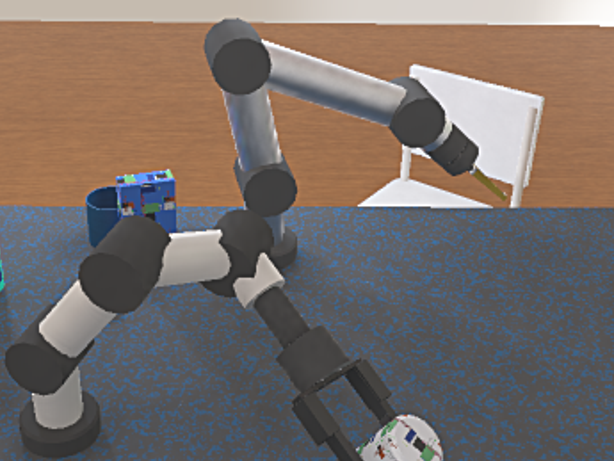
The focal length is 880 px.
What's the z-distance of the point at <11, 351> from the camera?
1.080 meters
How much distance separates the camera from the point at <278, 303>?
1.103 meters
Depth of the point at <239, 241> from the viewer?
1.099 meters
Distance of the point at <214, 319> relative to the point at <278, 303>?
0.354 meters
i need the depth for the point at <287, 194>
1.500 meters
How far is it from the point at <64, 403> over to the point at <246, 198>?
0.496 meters
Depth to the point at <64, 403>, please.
1.137 meters
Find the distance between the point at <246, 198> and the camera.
1.485 meters
